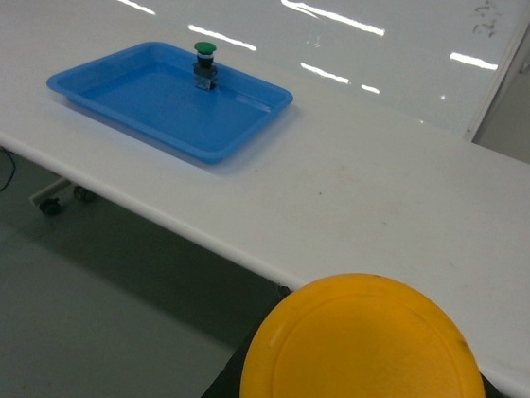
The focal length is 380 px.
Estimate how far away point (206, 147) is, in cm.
57.7
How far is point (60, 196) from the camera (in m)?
1.418
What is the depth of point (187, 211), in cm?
48.2
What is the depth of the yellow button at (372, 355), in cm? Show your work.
True size ~ 4.0 cm
Endpoints: (246, 355), (472, 355)
Size in pixels = 472 - 246 = 226 px
Depth = focal length * true size / size in pixels = 380 * 4.0 / 226 = 6.7 cm
